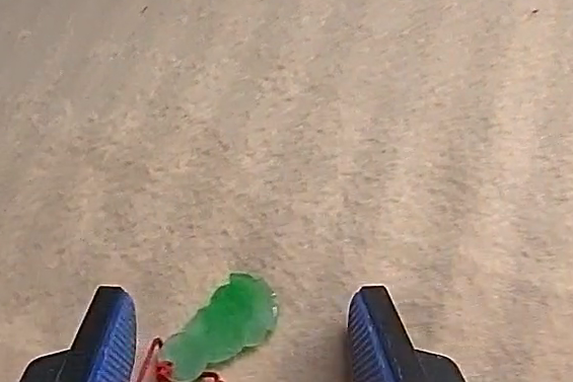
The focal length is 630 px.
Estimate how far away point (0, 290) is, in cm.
16.5
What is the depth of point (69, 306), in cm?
15.4
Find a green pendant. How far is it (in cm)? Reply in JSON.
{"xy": [240, 316], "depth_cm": 13.5}
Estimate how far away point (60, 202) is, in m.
0.173
